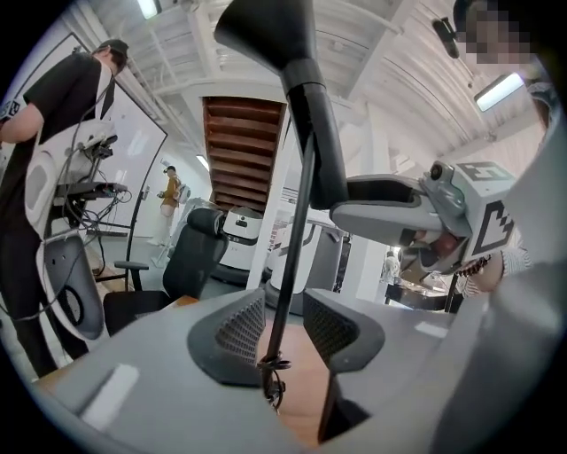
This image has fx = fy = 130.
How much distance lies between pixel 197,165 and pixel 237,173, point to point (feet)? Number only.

7.3

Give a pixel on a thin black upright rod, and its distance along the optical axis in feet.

296,230, 0.4 ft

